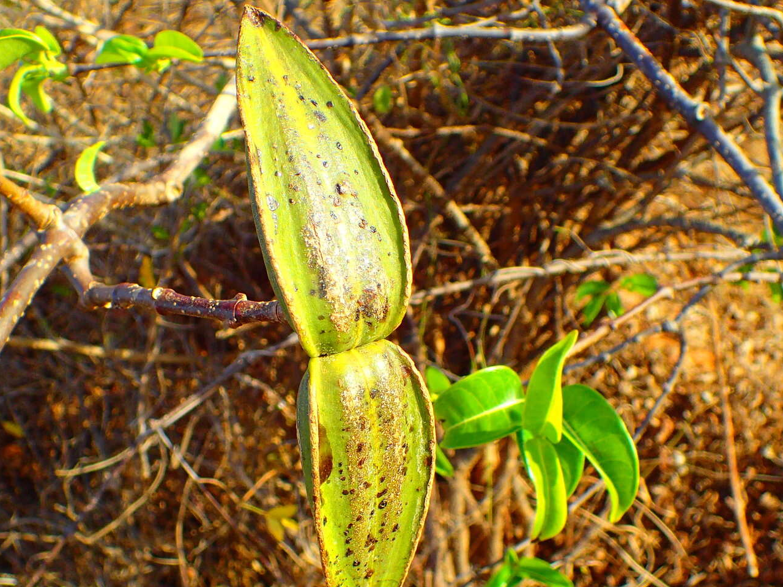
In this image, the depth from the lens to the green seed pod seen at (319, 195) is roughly 23 cm.
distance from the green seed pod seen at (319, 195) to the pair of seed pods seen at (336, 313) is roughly 3 cm
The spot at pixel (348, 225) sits 23 cm from the camera.
